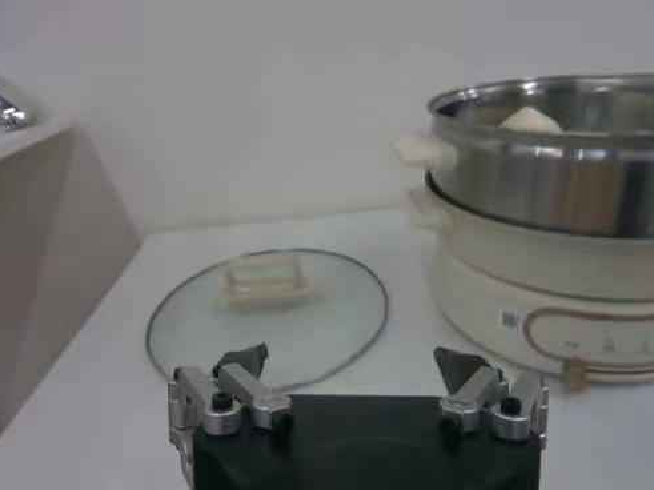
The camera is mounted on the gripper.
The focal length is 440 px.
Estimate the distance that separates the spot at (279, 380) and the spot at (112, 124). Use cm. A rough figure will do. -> approximately 50 centimeters
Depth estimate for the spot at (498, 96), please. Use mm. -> approximately 489 millimeters
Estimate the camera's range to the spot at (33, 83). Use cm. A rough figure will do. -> approximately 65 centimeters
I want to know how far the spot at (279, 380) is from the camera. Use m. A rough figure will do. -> approximately 0.42 meters
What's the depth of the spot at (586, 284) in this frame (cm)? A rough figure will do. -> approximately 33 centimeters
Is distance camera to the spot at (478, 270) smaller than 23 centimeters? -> no
